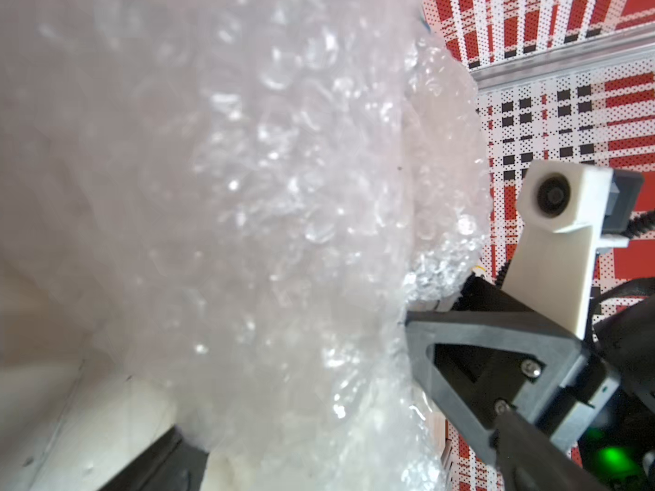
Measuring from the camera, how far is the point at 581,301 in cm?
13.9

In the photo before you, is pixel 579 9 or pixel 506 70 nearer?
pixel 579 9

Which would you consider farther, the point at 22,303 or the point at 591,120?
the point at 591,120

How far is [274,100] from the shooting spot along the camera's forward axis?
6.2cm

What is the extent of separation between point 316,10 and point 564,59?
730mm

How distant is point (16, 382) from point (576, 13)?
756mm

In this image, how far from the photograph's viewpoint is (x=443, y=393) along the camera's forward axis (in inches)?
5.31

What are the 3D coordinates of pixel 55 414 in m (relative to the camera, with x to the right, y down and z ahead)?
(-0.078, 0.046, 0.094)

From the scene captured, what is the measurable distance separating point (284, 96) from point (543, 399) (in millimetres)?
152

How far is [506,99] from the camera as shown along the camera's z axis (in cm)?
65.1

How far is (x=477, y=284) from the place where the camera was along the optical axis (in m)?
0.180

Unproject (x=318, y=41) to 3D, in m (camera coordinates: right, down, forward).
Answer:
(-0.001, -0.038, 0.064)

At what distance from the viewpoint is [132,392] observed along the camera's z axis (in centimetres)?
11.2

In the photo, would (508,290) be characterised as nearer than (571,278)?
No

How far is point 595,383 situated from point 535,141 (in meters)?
0.635

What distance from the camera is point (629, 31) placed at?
0.506 meters

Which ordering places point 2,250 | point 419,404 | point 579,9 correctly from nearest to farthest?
1. point 2,250
2. point 419,404
3. point 579,9

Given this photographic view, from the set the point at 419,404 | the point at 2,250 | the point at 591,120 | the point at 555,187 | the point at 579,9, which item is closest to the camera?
the point at 2,250

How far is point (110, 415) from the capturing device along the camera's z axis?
0.347ft

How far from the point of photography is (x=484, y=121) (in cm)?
66.8

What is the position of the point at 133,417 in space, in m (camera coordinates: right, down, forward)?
(-0.067, 0.056, 0.112)

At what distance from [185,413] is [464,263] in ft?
0.402
